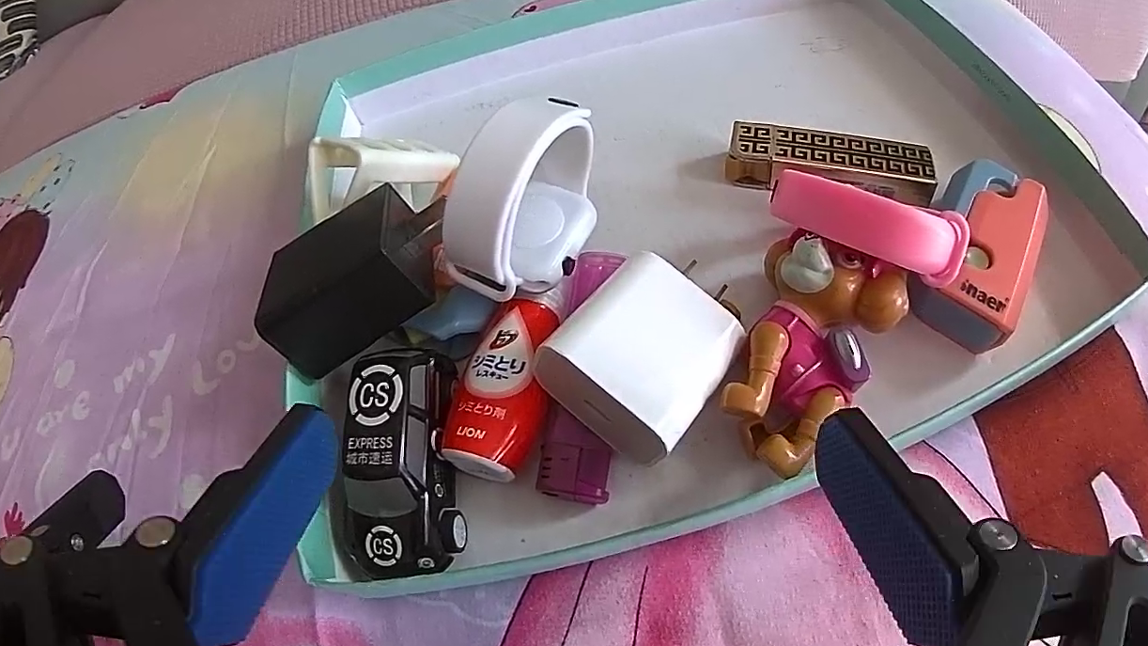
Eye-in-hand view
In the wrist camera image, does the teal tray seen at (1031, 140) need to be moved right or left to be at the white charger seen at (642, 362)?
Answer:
left
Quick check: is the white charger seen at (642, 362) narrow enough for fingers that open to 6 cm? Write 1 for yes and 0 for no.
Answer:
1
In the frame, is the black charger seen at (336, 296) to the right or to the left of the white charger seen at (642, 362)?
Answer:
left
